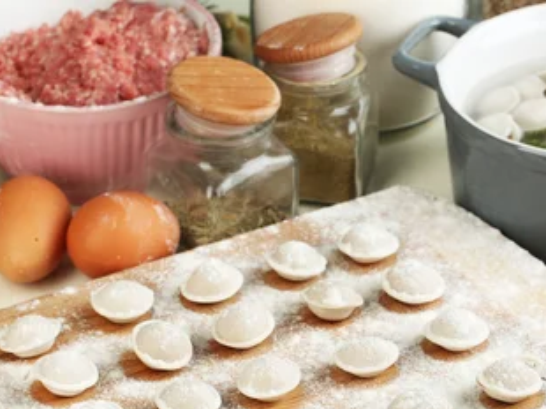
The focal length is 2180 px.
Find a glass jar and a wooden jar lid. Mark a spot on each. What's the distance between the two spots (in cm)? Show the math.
Glass jar: at (222, 152), depth ~ 109.2 cm
Wooden jar lid: at (224, 90), depth ~ 107.6 cm
Offset in the image plane ~ 2.9 cm
Depth offset = 109.2 - 107.6 = 1.6 cm
Total distance = sqrt(offset in the image plane**2 + depth offset**2) = sqrt(2.9**2 + 1.6**2) = 3.3 cm
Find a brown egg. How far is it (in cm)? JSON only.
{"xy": [120, 233], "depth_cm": 108.0}
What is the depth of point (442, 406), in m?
0.98
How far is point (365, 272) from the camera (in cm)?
108.0
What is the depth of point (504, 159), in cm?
106.6
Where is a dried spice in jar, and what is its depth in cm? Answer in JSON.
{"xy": [323, 103], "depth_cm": 112.7}
